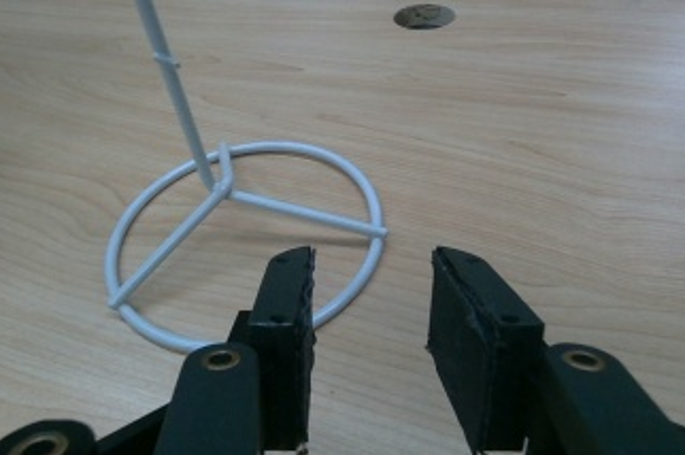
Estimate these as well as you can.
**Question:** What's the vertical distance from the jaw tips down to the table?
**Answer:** The drop is 2.8 inches.

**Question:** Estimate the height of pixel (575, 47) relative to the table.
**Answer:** It's 0.0 inches up.

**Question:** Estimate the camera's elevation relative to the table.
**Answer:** The camera is at 6.3 inches.

